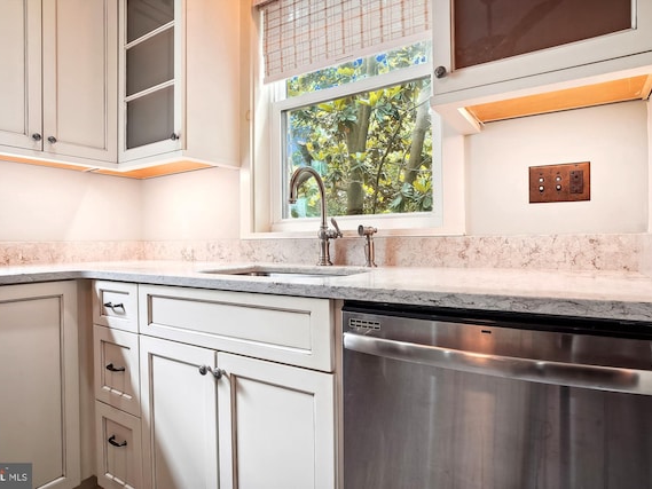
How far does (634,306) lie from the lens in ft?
2.10

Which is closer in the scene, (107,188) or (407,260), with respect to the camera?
(407,260)

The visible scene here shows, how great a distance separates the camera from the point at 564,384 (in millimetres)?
688

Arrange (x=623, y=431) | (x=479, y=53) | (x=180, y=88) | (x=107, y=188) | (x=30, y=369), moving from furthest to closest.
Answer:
(x=107, y=188)
(x=180, y=88)
(x=30, y=369)
(x=479, y=53)
(x=623, y=431)

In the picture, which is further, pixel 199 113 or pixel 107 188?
pixel 107 188

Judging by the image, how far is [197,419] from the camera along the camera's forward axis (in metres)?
1.18

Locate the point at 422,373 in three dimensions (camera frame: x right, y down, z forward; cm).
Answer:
(20, 27, 82)

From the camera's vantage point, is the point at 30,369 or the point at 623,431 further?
the point at 30,369

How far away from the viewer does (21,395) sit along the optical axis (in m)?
1.33

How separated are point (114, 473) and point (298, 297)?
1.10 meters

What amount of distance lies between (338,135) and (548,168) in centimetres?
89

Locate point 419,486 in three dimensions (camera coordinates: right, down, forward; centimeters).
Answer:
(19, 50, 82)

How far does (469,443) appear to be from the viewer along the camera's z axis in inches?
30.2

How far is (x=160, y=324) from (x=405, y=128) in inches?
47.2

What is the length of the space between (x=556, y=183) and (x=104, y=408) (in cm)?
175

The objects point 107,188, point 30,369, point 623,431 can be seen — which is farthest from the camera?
point 107,188

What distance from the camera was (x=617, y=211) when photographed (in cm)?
115

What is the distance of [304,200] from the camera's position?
189 centimetres

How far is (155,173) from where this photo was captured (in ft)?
7.26

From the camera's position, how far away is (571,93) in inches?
42.0

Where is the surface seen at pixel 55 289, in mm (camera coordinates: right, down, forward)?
(-992, 164, 1422)

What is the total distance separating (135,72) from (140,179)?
67 cm

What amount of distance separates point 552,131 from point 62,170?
2.20m
